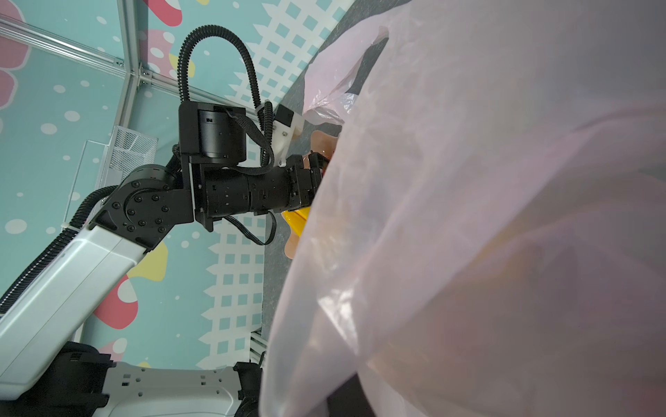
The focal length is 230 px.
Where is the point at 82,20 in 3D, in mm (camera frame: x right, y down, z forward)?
(-615, -420, 582)

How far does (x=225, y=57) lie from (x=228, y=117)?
0.568 m

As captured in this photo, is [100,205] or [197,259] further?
[197,259]

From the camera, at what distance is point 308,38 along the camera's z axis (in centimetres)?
63.4

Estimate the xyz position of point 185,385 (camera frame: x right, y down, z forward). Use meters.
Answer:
(-0.210, 0.255, 0.343)

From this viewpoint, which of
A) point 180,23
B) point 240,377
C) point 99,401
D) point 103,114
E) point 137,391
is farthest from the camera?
point 103,114

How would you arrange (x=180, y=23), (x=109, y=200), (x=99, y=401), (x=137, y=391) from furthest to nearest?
(x=180, y=23)
(x=137, y=391)
(x=99, y=401)
(x=109, y=200)

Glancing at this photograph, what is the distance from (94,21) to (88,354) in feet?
2.389

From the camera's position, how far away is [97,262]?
23.1cm

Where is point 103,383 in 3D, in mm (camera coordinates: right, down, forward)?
(-279, 213, 289)

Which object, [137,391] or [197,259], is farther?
[197,259]

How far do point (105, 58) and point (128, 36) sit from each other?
0.477 ft

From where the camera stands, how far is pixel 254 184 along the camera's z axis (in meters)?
0.293

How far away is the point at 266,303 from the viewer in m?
0.701

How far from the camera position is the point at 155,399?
0.312 metres

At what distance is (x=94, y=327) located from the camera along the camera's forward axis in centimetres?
55.1

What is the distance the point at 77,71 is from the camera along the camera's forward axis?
25.21 inches

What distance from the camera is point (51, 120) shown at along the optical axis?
0.592 metres

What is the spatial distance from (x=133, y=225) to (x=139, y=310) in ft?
1.757

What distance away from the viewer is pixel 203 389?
0.353 meters

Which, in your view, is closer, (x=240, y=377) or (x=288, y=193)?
(x=288, y=193)

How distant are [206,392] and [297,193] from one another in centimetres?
31.8

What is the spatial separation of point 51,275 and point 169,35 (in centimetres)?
65.0
